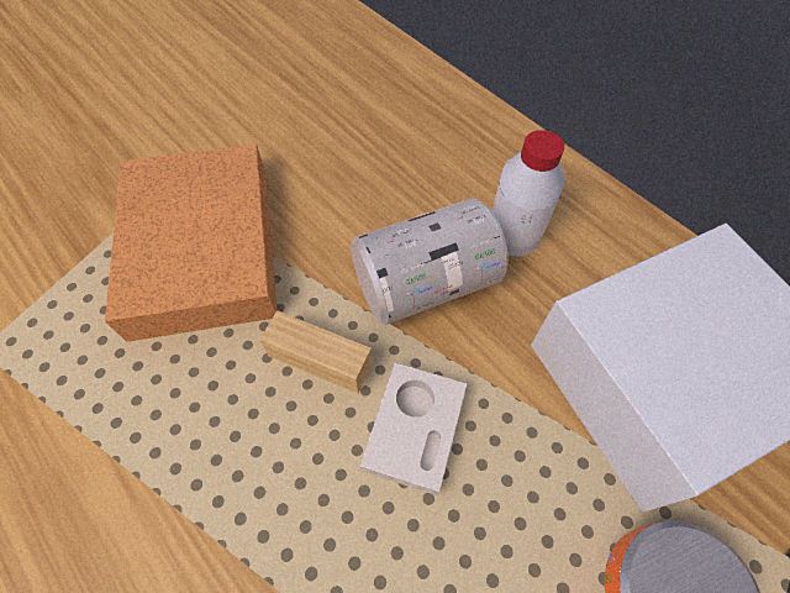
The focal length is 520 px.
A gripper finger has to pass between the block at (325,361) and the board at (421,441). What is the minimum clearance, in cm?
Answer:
1.9
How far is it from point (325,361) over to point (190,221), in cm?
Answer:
17.4
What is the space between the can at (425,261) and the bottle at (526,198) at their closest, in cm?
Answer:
1.9
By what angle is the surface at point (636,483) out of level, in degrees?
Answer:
90
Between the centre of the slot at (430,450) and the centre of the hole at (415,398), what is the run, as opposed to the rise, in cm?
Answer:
3.9
